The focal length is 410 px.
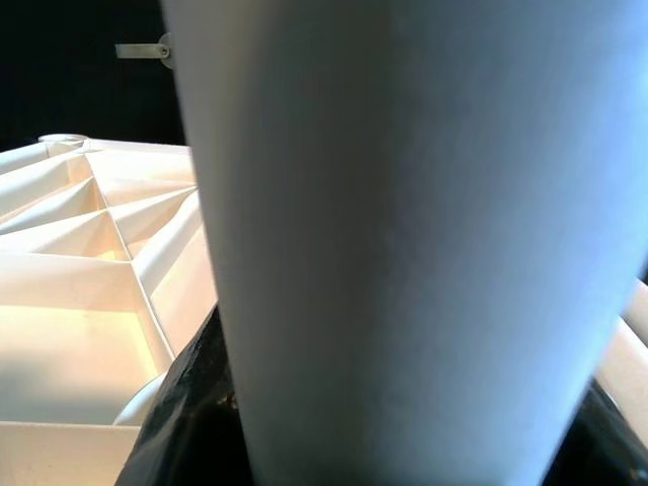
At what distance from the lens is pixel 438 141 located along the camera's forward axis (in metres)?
0.04

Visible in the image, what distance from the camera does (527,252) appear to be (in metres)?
0.05

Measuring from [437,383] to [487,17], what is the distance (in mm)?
43

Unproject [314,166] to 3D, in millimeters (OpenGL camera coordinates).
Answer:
(-1, 8, -47)

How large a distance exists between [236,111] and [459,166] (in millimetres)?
27

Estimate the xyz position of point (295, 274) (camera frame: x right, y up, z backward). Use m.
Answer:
(-0.004, -0.005, -0.052)

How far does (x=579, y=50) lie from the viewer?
4.1 centimetres

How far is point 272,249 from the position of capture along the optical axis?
0.05 m

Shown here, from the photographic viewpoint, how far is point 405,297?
0.05m

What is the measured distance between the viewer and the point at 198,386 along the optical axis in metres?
0.06

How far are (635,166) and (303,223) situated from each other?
39mm

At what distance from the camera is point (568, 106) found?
4.3 cm

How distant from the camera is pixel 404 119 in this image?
43 millimetres

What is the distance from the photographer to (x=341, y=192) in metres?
0.05

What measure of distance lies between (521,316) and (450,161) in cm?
2.2

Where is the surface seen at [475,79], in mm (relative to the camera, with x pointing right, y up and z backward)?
(15, 16, -42)

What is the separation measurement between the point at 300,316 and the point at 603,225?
0.04 meters
